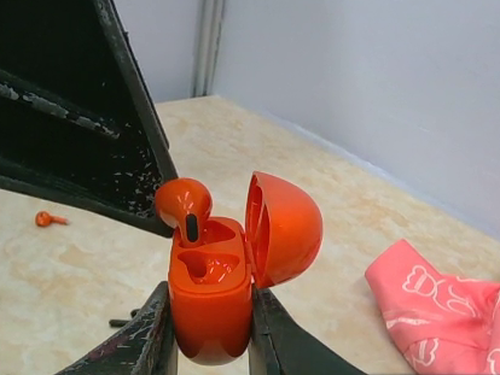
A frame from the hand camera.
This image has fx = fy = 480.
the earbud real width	0.6 inches
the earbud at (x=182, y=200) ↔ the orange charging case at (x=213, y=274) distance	0.9 inches
